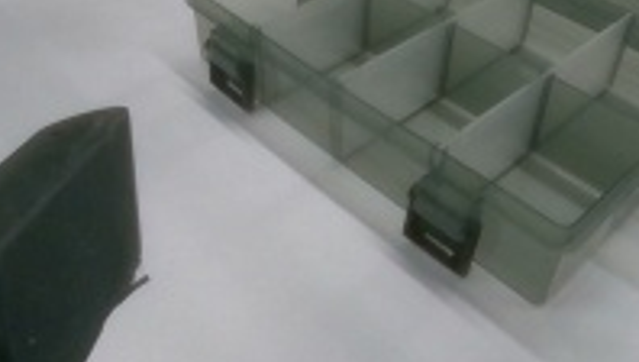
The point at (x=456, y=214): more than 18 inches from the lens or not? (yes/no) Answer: No.
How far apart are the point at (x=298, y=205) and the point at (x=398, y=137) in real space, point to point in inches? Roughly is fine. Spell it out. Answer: Two inches.
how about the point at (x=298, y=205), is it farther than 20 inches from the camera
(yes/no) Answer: No.
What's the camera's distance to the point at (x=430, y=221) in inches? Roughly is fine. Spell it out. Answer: Nine inches.
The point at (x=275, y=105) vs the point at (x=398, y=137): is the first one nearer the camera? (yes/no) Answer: No.
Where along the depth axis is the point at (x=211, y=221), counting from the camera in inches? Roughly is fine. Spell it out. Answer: Ten inches.
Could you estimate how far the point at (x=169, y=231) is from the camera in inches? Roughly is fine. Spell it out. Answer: Ten inches.
